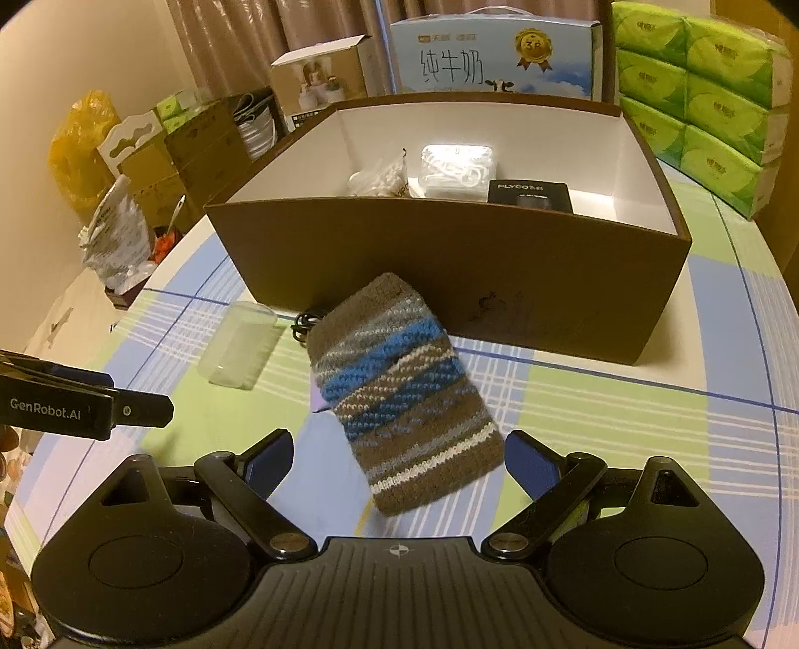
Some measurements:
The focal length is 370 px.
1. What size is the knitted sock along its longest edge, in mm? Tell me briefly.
I'd say 140 mm.
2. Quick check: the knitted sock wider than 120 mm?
no
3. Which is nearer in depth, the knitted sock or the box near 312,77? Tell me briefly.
The knitted sock is in front.
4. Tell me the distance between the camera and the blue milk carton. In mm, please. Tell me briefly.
Maybe 346 mm.
